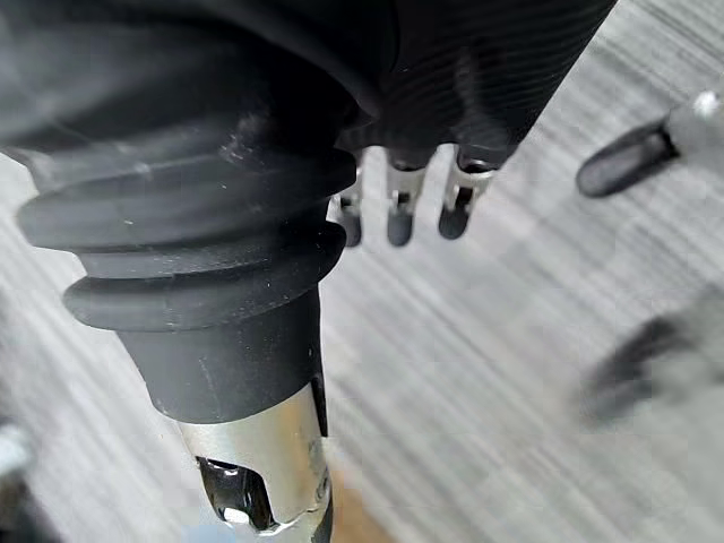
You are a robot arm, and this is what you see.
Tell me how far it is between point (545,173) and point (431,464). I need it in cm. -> About 58.5 cm.
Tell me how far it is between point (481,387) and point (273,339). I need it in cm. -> About 64.8 cm.
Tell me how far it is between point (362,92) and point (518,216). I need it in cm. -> About 56.8 cm.
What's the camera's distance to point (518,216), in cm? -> About 56.1 cm.
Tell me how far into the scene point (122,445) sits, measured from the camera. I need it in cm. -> About 114.1 cm.
